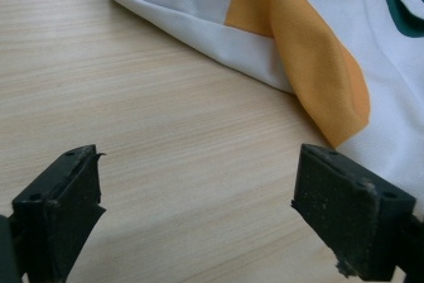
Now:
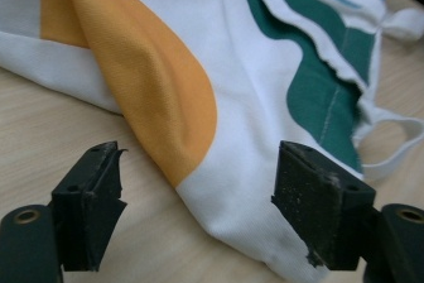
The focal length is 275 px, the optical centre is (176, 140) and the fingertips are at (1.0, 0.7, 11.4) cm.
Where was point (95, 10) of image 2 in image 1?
[290, 1]
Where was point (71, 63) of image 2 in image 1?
[245, 45]
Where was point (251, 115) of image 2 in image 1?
[401, 97]
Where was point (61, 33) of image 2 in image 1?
[240, 21]
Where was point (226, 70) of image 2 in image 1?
[374, 58]
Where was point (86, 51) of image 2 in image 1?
[258, 36]
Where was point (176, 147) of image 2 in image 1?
[347, 109]
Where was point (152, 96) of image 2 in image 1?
[325, 70]
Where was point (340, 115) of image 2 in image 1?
out of view
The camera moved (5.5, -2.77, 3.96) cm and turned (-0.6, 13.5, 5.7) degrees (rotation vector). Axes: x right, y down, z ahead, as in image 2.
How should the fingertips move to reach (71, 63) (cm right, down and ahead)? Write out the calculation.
Same point in image 1: (245, 45)
Lens distortion: small
Without the rotation = (245, 45) rotated by (0.6, -13.5, -5.7) degrees = (169, 41)
Disparity in x = 169 - 71 = 98 px
Pixels from centre = 169 - 176 = -7 px
Depth = (focal length * move right - pixels from centre * move ahead) / disparity = (275 * 5.5 - (-7) * 3.96) / 98 = (1512.5 - (-27.72)) / 98 = 1540.22 / 98 = 15.7 cm
Right of the camera = (x - centre x) * depth / focal length = (71 - 176) * 15.7 / 275 = -6.0 cm
Down from the camera = (y - centre y) * depth / focal length = (63 - 140) * 15.7 / 275 = -4.4 cm
From the fingertips = (right, down, depth) - fingertips = (-6.0, -4.4, 15.7) - (1.0, 0.7, 11.4) = (-7.0, -5.1, 4.3) cm
Between the fingers? no
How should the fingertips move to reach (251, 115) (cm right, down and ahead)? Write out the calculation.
Same point in image 1: (401, 97)
Lens distortion: small
Without the rotation = (401, 97) rotated by (0.6, -13.5, -5.7) degrees = (305, 84)
Disparity in x = 305 - 251 = 54 px
Pixels from centre = 305 - 176 = 129 px
Depth = (focal length * move right - pixels from centre * move ahead) / disparity = (275 * 5.5 - 129 * 3.96) / 54 = (1512.5 - 510.84) / 54 = 1001.66 / 54 = 18.5 cm
Right of the camera = (x - centre x) * depth / focal length = (251 - 176) * 18.5 / 275 = 5.0 cm
Down from the camera = (y - centre y) * depth / focal length = (115 - 140) * 18.5 / 275 = -1.7 cm
From the fingertips = (right, down, depth) - fingertips = (5.0, -1.7, 18.5) - (1.0, 0.7, 11.4) = (4.0, -2.4, 7.1) cm
Between the fingers? no
